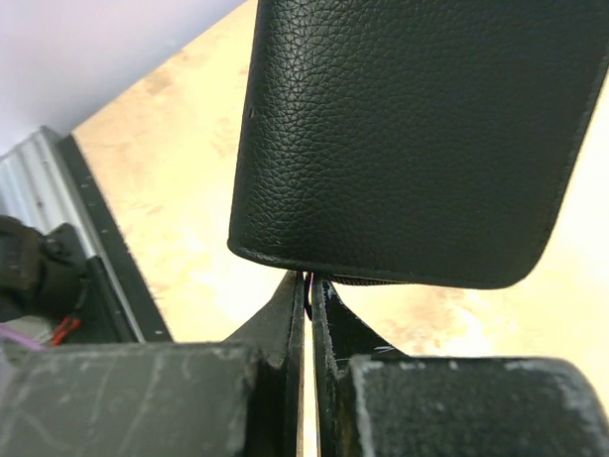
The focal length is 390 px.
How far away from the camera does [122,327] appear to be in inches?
17.22

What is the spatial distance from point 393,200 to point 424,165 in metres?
0.014

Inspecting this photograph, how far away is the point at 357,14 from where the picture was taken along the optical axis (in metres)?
0.102

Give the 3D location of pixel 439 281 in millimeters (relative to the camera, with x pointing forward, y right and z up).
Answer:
(123, 43, -17)

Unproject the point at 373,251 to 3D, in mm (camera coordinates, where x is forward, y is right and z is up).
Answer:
(119, 21, -7)

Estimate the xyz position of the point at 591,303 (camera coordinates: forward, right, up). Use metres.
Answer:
(0.327, 0.248, -0.065)

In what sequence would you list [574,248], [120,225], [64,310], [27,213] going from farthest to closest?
1. [27,213]
2. [120,225]
3. [64,310]
4. [574,248]

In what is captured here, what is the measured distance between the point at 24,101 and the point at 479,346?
67.0 cm

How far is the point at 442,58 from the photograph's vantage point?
0.106 metres

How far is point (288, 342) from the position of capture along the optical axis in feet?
0.262

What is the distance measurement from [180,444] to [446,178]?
0.346 feet

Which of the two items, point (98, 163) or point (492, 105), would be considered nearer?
point (492, 105)

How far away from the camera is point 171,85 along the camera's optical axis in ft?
1.884

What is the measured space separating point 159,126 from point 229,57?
0.141 metres

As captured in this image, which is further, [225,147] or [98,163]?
[98,163]

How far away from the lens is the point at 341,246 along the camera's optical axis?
11.8 cm

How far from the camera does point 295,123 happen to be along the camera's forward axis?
10.9 cm

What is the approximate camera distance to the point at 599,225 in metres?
0.348

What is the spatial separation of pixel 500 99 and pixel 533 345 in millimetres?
293

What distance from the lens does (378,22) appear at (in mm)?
103

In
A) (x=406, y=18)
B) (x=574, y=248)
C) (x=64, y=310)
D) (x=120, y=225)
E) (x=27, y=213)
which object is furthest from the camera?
(x=27, y=213)

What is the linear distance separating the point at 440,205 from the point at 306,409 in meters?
0.071

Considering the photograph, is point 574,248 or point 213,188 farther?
point 213,188
